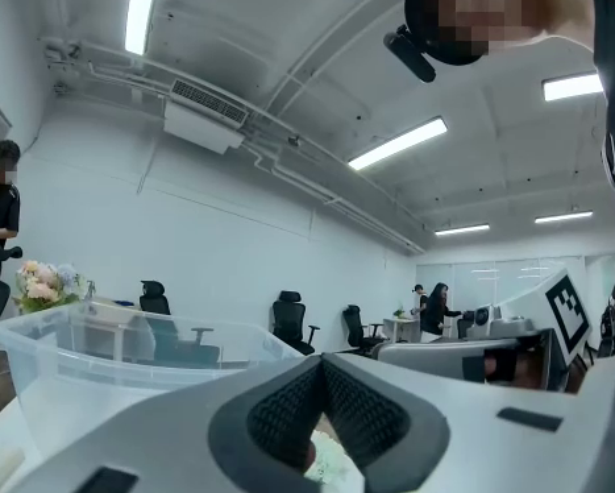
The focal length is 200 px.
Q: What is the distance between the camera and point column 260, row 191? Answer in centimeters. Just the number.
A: 297.5
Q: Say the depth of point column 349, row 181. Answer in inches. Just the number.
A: 145.5
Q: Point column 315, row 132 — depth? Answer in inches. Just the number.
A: 113.1
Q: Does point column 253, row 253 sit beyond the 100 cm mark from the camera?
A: Yes
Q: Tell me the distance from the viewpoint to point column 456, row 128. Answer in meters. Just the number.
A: 2.233
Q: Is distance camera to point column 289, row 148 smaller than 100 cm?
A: No
